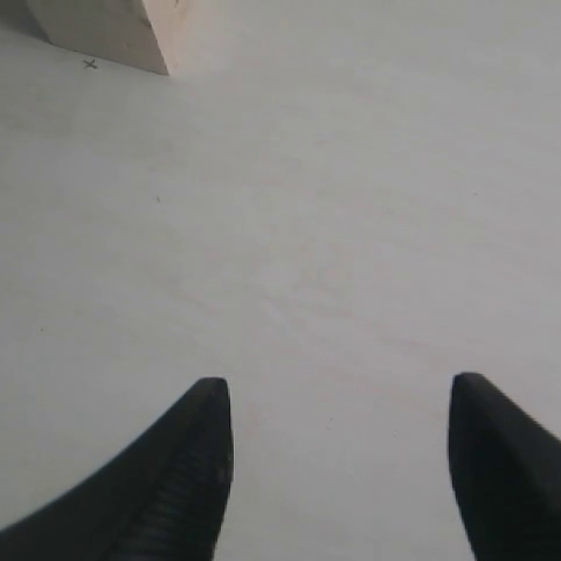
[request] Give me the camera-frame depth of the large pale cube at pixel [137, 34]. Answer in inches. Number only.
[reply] 13.4
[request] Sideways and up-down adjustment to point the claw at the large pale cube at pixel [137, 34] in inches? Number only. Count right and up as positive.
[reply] (-4.5, +3.0)
